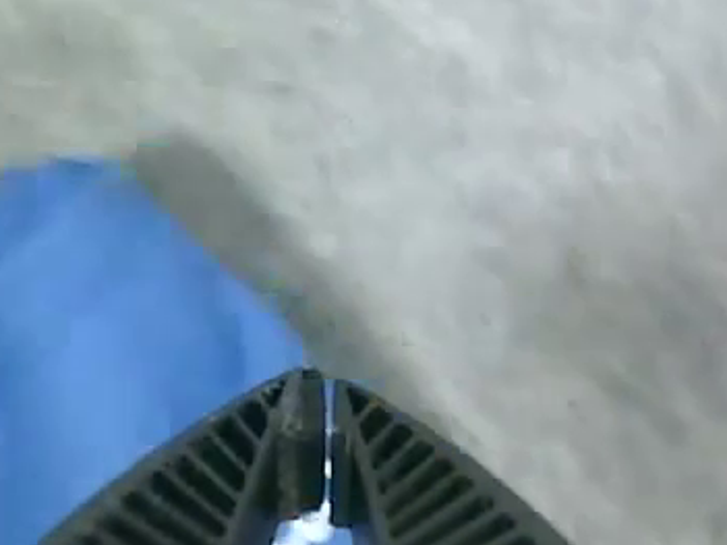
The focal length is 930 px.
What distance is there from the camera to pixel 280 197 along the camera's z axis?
0.706 ft

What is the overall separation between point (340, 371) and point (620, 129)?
8.9 centimetres

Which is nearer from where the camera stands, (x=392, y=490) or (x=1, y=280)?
(x=392, y=490)

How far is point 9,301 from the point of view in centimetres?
19.7

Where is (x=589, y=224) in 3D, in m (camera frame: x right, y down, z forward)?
(0.054, -0.011, 0.223)

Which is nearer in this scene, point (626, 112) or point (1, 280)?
point (1, 280)

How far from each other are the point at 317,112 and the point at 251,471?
0.119m

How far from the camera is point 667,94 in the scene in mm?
224

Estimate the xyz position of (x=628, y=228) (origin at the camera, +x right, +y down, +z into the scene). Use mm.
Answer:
(64, -11, 224)

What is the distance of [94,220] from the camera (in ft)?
0.651

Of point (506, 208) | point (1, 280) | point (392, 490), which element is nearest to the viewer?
point (392, 490)

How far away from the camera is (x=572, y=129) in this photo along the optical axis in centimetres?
22.2

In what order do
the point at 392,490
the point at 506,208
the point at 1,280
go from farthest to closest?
the point at 506,208
the point at 1,280
the point at 392,490

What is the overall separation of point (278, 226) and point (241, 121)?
0.084 feet

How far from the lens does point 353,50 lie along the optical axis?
216 millimetres

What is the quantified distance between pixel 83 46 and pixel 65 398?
78 millimetres

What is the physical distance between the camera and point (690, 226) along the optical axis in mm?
226

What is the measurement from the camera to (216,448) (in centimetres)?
11.5

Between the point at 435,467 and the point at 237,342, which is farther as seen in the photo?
the point at 237,342

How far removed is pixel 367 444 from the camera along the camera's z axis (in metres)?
0.118

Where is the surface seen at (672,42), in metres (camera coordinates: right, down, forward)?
(0.075, -0.056, 0.224)

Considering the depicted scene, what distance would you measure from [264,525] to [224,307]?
0.313ft

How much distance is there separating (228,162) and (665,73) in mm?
107
